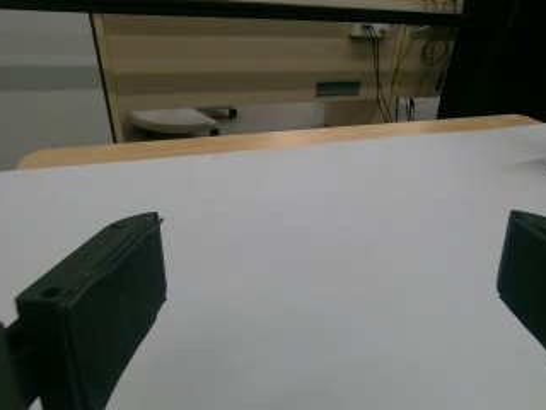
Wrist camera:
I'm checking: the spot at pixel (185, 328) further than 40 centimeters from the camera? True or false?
False
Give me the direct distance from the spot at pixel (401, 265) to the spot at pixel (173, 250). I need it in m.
Around 0.166 meters.
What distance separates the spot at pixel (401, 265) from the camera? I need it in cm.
Approximately 26.6 centimeters.
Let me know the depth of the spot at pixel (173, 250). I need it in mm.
269 millimeters.
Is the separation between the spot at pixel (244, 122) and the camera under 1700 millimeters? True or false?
False
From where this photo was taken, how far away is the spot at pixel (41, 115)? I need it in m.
1.244 meters from the camera.
